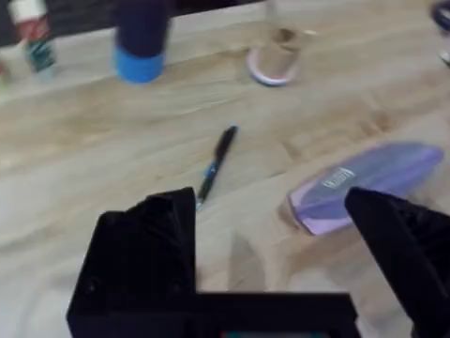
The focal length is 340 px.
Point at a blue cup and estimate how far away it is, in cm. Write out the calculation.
Position in the image: (142, 42)
Edges: (115, 38), (165, 42)
Apparent span = √((165 − 115)² + (42 − 38)²) = 50 px
True span ≈ 6.6 cm
Distance from the camera = focal length × true span / apparent span = 340 × 6.6 / 50 = 44.9 cm
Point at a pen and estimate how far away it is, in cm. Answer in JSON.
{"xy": [215, 166], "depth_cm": 49.1}
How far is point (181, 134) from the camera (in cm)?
50.6
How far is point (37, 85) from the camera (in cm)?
49.1
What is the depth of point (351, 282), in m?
0.472
